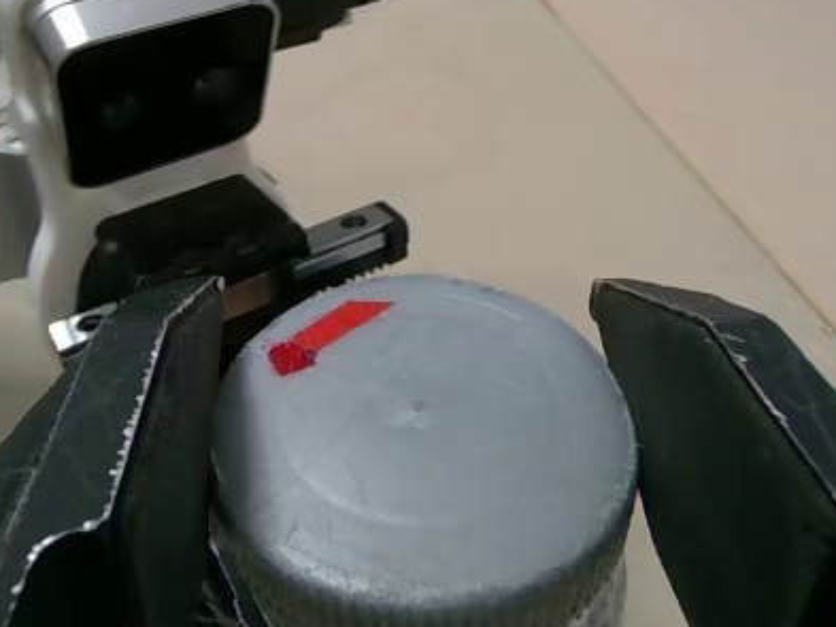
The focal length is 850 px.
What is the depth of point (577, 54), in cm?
58.9
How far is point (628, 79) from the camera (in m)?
0.551
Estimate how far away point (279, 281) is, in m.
0.173
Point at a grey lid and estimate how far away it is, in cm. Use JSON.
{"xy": [428, 485], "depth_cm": 8.0}
